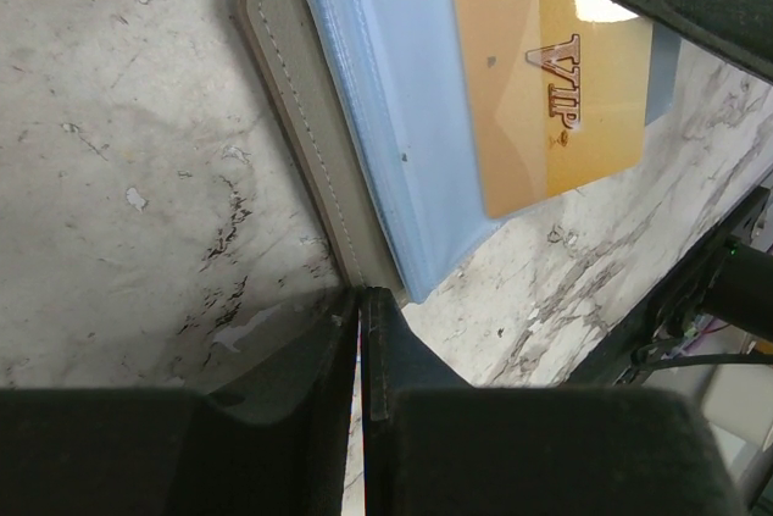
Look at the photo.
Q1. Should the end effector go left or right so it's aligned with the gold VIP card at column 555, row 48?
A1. right

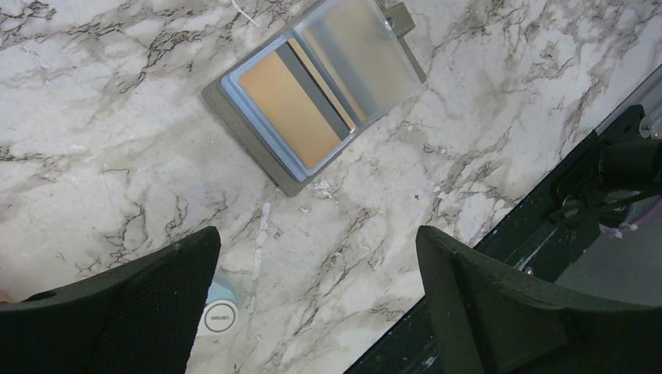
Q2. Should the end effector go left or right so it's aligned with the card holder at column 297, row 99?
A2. left

